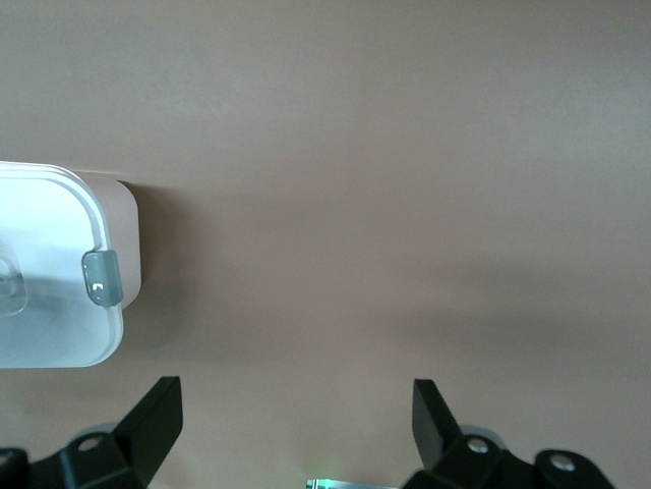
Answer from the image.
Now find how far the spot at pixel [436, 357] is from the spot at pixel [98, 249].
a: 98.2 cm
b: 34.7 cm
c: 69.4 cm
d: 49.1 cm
d
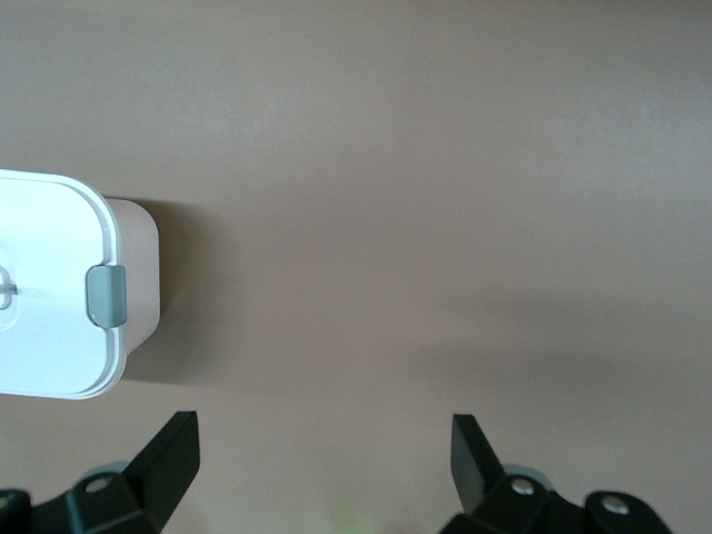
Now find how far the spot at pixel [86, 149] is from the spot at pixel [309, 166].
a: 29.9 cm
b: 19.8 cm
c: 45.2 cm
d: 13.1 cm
a
